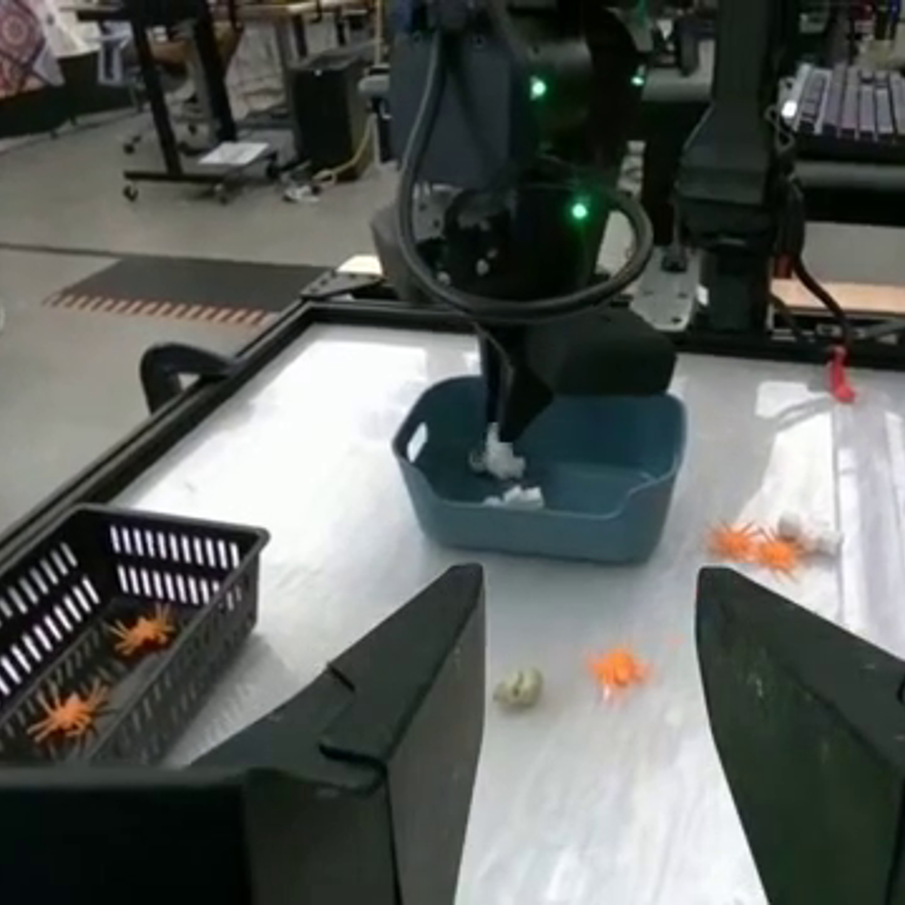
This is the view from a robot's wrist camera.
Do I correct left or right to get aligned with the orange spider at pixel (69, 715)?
Left.
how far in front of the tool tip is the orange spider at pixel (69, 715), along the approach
20.1 centimetres.
